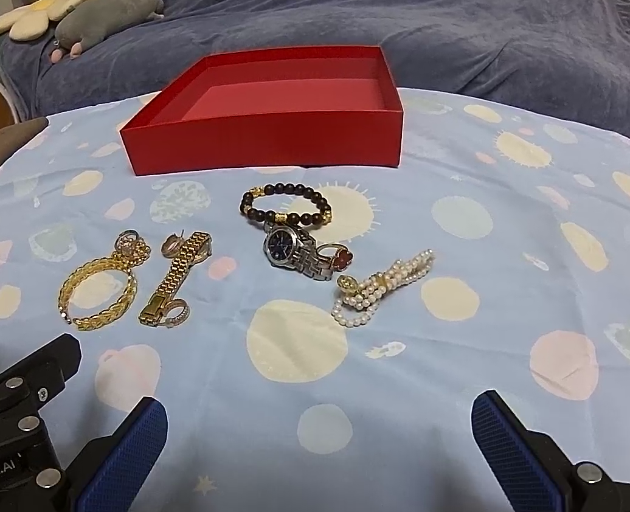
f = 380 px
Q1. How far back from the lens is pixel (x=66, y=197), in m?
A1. It's about 0.306 m away.

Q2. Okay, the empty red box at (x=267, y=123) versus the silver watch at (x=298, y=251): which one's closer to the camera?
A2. the silver watch

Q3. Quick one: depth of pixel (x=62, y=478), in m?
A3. About 0.057 m.

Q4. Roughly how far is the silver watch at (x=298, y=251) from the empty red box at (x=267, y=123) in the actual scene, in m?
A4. Best guess: 0.119 m.

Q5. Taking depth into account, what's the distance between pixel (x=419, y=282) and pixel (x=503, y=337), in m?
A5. I'd say 0.059 m.

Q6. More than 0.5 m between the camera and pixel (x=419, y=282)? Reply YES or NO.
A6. NO

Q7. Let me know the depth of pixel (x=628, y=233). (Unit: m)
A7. That's 0.242 m.

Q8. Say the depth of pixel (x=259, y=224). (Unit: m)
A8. Around 0.256 m.

